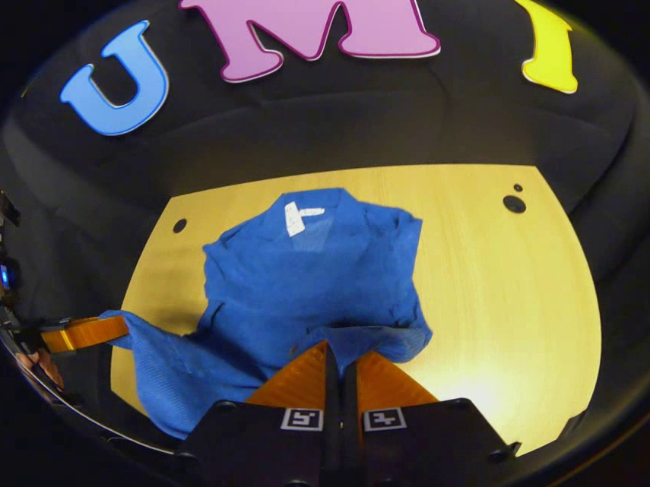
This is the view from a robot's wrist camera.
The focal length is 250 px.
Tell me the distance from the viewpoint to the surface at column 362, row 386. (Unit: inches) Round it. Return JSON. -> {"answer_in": 4}
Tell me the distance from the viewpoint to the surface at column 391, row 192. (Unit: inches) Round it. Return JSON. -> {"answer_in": 20}
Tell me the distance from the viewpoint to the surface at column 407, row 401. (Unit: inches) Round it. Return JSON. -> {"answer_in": 3}
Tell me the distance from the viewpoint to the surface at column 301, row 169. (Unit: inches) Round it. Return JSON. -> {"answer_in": 23}
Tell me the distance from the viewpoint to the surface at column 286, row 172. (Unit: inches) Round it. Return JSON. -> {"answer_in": 24}
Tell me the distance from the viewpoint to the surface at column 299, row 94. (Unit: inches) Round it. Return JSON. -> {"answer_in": 14}
